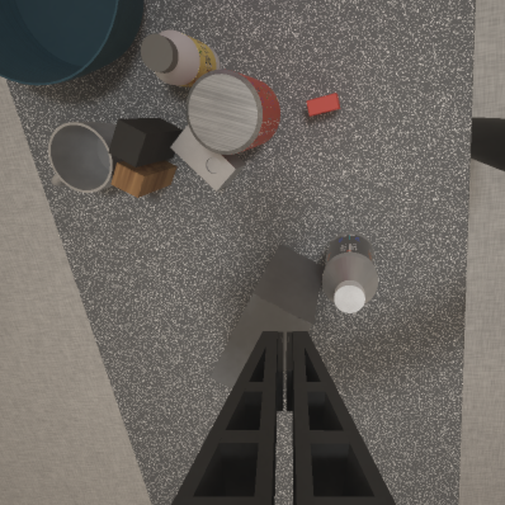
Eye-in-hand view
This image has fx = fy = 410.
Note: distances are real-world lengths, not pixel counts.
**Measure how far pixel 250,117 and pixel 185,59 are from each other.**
about 0.084 m

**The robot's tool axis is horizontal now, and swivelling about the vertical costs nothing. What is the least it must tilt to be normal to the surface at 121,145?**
about 90 degrees

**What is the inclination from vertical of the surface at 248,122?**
about 90 degrees

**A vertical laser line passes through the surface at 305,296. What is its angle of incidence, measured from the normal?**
about 90 degrees

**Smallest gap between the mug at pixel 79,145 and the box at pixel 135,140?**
about 0.005 m

